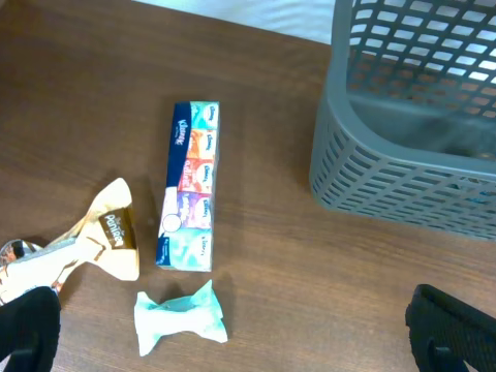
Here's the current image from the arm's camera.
At what distance from the camera does the tissue pack @ [186, 223] appear? Answer in meters.
0.470
For alignment with the tissue pack @ [186, 223], would you move the gripper left or right?
left
